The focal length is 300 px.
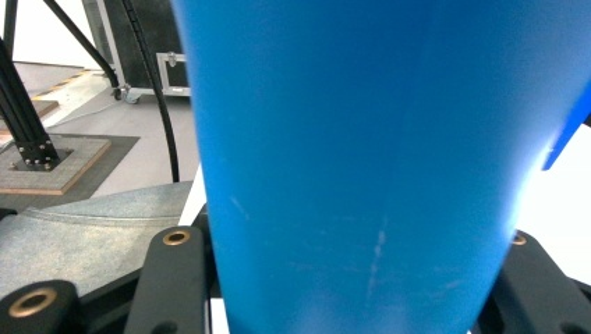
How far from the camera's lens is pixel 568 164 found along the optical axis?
35.2cm

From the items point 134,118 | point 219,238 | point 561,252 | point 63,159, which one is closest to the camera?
point 219,238

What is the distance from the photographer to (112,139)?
152.3 cm

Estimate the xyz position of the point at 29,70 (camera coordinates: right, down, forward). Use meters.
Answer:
(-2.001, -0.727, 2.272)

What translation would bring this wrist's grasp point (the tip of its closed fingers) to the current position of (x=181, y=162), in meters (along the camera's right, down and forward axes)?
(-0.540, -0.026, 1.310)

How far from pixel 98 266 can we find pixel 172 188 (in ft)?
0.392

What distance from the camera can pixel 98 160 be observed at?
1.367m

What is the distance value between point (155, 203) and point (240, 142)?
355 millimetres

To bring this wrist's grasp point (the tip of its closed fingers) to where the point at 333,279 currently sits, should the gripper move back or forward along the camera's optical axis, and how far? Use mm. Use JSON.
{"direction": "back", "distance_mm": 54}

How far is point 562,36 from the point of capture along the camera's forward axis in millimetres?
38

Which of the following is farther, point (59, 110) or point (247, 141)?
point (59, 110)

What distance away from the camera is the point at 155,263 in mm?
74

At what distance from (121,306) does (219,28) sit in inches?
2.80

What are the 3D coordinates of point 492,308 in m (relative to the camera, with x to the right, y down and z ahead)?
(0.047, 0.034, 0.071)

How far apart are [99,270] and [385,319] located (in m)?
0.342

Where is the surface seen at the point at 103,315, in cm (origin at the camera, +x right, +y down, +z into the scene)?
(-4.6, 3.6, 7.2)

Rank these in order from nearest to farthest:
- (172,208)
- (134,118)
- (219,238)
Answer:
(219,238) → (172,208) → (134,118)

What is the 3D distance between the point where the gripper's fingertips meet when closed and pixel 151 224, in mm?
293

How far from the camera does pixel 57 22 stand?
2.167 metres

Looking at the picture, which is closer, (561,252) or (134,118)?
(561,252)

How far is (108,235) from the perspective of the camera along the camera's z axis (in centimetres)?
32.6

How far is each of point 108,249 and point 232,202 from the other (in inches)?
13.13

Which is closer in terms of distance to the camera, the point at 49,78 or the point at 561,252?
the point at 561,252

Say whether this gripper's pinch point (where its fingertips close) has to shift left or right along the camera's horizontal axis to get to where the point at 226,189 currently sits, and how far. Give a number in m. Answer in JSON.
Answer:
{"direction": "left", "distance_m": 0.022}

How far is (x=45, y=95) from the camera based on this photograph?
74.91 inches

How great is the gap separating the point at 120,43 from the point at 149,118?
1.404 ft

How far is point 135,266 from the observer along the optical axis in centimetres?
32.5
